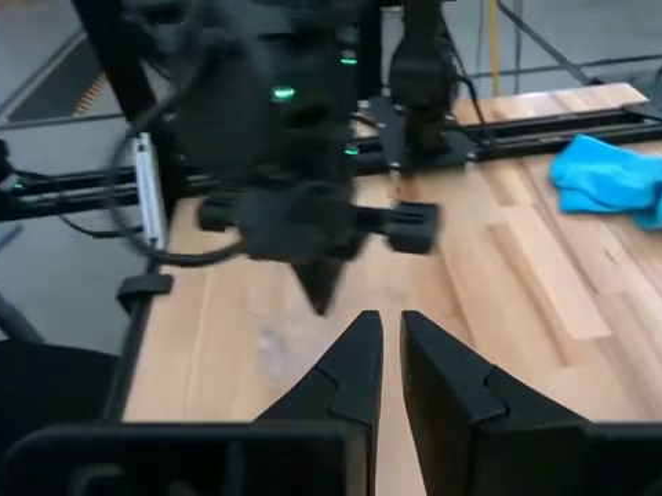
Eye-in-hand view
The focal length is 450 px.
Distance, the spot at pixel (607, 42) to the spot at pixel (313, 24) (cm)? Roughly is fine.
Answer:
It's about 357 centimetres.
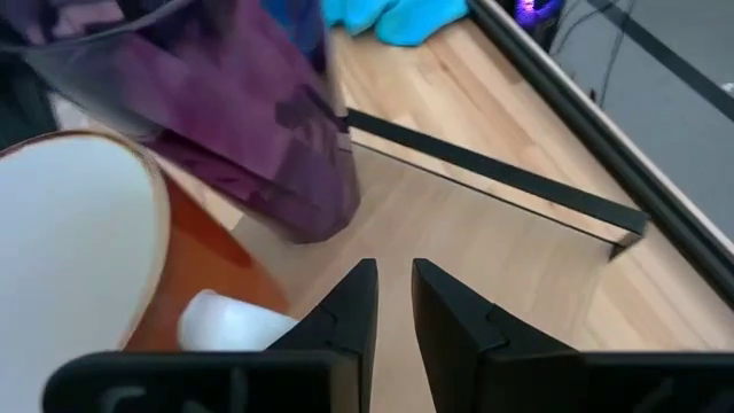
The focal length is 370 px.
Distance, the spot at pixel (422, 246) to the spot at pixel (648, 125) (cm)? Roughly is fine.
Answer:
It's about 149 centimetres.
